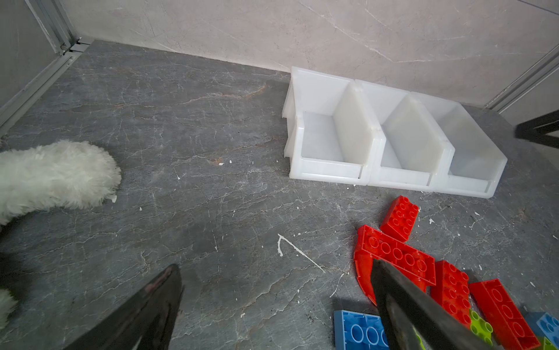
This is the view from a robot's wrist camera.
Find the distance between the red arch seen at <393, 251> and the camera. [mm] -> 248
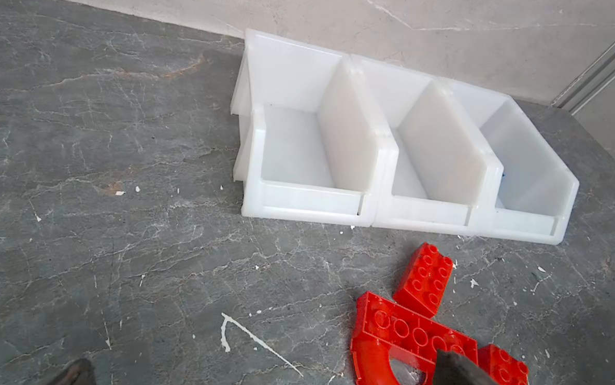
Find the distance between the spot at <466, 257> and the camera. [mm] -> 387
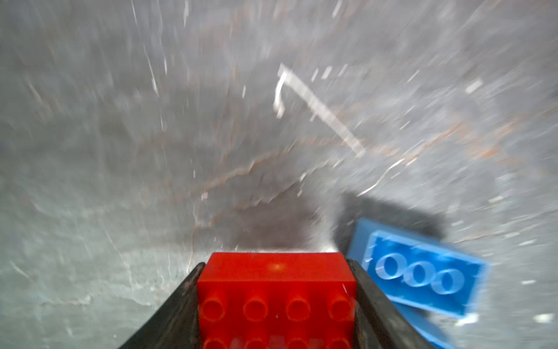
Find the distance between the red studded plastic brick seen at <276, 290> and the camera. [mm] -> 72
